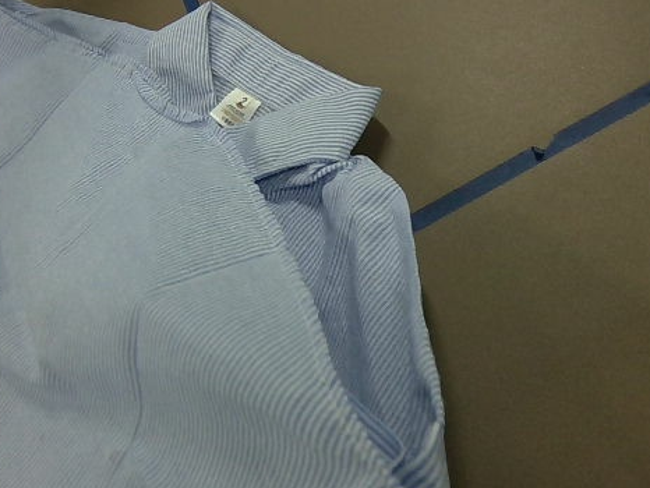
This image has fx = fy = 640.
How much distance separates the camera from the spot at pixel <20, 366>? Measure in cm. 33.4
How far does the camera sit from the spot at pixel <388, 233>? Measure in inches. 10.5
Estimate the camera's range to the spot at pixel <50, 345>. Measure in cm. 31.9
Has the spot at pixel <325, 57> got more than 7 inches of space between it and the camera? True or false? True
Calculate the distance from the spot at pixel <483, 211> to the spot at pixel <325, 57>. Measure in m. 0.143
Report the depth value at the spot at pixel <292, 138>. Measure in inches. 13.0
